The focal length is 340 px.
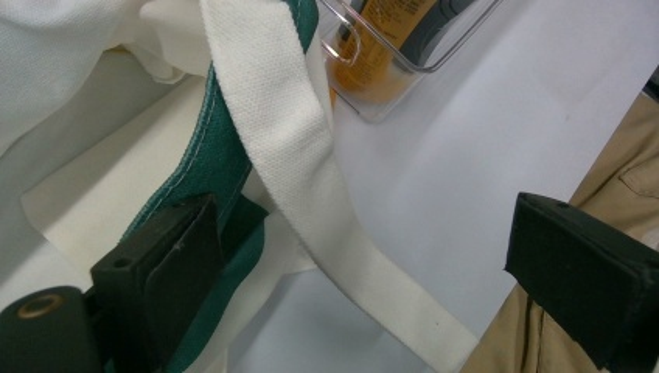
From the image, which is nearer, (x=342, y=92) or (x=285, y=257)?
(x=285, y=257)

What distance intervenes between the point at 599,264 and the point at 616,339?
1.4 cm

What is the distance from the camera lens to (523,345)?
0.284m

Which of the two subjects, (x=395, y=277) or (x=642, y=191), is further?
(x=642, y=191)

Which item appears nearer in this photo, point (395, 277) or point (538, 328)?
point (395, 277)

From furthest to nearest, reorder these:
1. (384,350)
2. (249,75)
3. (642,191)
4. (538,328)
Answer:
(642,191) → (538,328) → (384,350) → (249,75)

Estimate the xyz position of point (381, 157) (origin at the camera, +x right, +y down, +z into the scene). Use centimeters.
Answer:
(3.4, -1.9, 22.5)

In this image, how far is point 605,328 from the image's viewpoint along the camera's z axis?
6.5 centimetres

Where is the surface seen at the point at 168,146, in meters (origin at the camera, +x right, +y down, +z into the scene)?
(-0.095, -0.024, 0.199)

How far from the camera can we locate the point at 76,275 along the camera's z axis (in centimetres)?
17.9

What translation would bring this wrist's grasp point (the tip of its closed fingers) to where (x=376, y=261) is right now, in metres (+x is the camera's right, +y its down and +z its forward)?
(0.008, 0.021, 0.014)

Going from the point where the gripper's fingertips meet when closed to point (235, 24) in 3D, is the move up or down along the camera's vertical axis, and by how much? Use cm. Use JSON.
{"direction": "up", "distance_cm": 4.9}

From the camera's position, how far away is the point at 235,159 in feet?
0.315

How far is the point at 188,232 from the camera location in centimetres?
7.2

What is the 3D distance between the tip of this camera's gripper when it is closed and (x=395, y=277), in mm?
37

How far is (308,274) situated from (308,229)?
11.3cm

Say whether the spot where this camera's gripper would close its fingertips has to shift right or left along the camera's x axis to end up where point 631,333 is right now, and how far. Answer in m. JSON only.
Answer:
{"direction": "right", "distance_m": 0.046}

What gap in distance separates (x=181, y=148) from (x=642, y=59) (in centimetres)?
36.6

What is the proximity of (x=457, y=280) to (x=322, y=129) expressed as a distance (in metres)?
0.176

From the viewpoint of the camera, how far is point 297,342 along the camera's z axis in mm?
197

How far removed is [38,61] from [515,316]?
35.0cm

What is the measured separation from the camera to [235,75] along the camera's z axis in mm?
83

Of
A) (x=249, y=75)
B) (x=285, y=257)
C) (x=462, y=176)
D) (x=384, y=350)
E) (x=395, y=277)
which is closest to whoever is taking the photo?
(x=249, y=75)

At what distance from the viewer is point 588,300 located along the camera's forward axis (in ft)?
0.226

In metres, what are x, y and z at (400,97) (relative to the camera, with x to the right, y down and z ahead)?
(0.046, -0.058, 0.219)

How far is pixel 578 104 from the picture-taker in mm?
261

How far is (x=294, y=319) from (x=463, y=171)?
0.149 m
